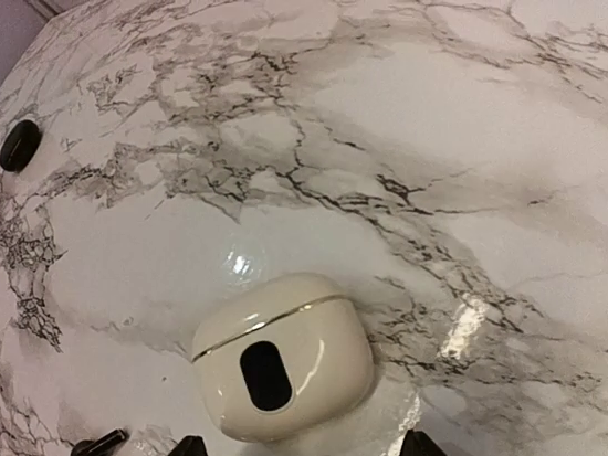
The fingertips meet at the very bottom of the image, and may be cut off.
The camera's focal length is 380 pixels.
What left-right and up-down translation of the end effector aligns it with the cream charging case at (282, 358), leaving depth alone?
0.6 cm to the left; 2.2 cm up
Let me know the depth of the cream charging case.
9.7 cm
